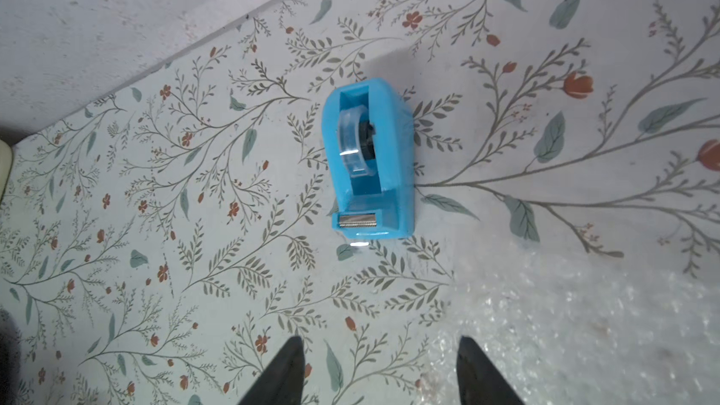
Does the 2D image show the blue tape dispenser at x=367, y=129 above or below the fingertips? In the 2D image, the blue tape dispenser at x=367, y=129 is above the fingertips.
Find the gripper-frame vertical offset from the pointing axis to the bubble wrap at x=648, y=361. It's 5.1 cm down.
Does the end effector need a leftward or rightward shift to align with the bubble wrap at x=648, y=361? I'd say right.
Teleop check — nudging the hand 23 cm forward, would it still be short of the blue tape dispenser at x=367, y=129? nope
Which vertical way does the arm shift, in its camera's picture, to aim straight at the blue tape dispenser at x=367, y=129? It has to go up to point at the blue tape dispenser at x=367, y=129.
